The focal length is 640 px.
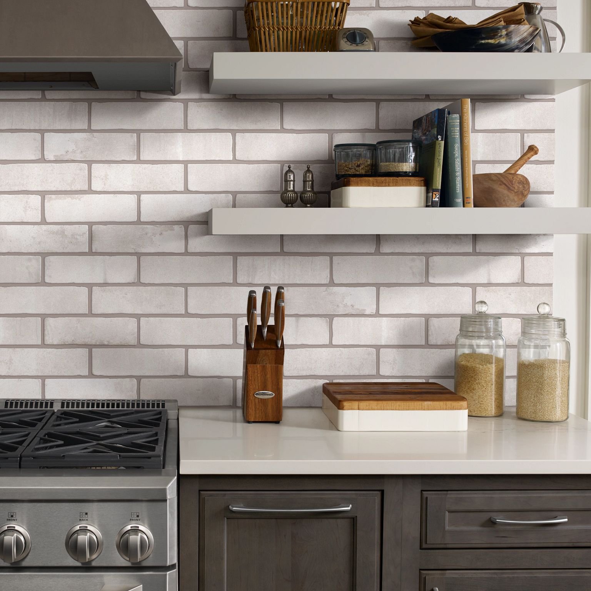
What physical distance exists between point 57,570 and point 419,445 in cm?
86

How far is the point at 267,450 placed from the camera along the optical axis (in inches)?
60.5

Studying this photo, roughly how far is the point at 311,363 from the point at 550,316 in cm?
74

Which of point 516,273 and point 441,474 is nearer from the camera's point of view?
point 441,474

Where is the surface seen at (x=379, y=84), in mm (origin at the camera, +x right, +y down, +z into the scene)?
(243, -608, 1855)

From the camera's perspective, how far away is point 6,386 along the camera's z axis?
6.61ft

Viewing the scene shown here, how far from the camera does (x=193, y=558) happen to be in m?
1.46

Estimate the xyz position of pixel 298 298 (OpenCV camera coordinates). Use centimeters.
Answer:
(1, 1, 206)

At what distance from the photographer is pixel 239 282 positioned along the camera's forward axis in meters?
2.05

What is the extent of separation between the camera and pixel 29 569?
4.48 feet

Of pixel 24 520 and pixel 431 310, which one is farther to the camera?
pixel 431 310

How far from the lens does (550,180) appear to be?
207 cm

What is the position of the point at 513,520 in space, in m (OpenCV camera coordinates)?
(0.50, 0.52, 1.48)

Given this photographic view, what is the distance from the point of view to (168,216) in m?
2.02

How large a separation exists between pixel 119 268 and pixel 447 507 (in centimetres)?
120

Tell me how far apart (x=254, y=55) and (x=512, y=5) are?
0.87 m

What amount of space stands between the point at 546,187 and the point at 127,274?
4.48ft

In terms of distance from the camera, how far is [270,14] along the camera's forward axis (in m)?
1.79

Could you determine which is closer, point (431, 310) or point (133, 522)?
point (133, 522)

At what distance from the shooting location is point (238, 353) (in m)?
2.05

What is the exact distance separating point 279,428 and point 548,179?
1173 mm
